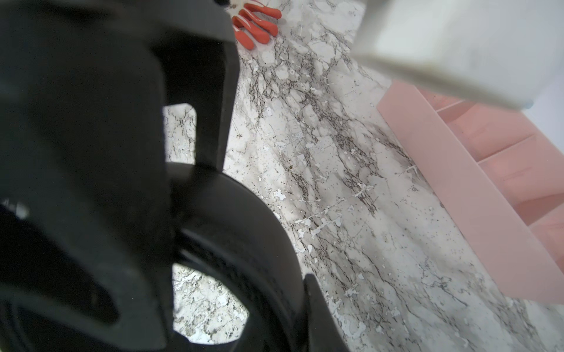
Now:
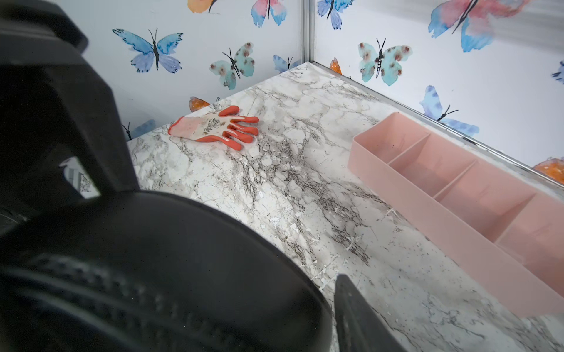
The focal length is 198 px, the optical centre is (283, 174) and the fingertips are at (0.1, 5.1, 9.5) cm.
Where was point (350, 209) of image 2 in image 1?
[369, 155]
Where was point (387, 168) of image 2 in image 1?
[434, 118]
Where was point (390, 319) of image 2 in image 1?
[383, 272]
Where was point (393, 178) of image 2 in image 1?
[435, 132]
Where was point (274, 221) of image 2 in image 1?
[280, 146]
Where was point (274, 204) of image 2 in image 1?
[283, 126]
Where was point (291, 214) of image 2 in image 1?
[301, 143]
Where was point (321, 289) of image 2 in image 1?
[318, 229]
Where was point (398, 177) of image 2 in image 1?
[444, 131]
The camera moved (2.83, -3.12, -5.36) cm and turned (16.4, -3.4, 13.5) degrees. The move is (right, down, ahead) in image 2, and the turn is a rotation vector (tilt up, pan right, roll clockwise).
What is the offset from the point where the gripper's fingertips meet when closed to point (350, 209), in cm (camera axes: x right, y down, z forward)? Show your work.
In image 1: (369, 155)
Lens distortion: small
With the camera's turn undone = (369, 155) rotated by (-16.4, 3.4, -13.5) degrees = (383, 190)
Disparity in x = 383 - 350 = 33 px
Pixels from centre = 383 - 283 = 100 px
Depth = (focal length * move right - pixels from centre * move ahead) / disparity = (198 * 2.83 - 100 * (-5.36)) / 33 = (560.34 - (-536)) / 33 = 1096.34 / 33 = 33.2 cm
Right of the camera: about 11.4 cm
Down from the camera: about 5.5 cm
From the fingertips = (right, down, depth) - fingertips = (11.4, 5.5, 33.2) - (0.1, 5.1, 9.5) = (11.3, 0.4, 23.7) cm
Between the fingers? no
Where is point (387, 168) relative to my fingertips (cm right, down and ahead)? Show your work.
In image 1: (434, 118)
Lens distortion: small
With the camera's turn undone = (434, 118) rotated by (-16.4, 3.4, -13.5) degrees = (432, 140)
Disparity in x = 432 - 387 = 45 px
Pixels from centre = 432 - 283 = 149 px
Depth = (focal length * move right - pixels from centre * move ahead) / disparity = (198 * 2.83 - 149 * (-5.36)) / 45 = (560.34 - (-798.64)) / 45 = 1358.98 / 45 = 30.2 cm
Right of the camera = (x - centre x) * depth / focal length = (387 - 283) * 30.2 / 198 = 15.9 cm
Down from the camera = (y - centre y) * depth / focal length = (168 - 174) * 30.2 / 198 = -0.9 cm
From the fingertips = (right, down, depth) - fingertips = (15.9, -0.9, 30.2) - (0.1, 5.1, 9.5) = (15.8, -6.0, 20.7) cm
Between the fingers? no
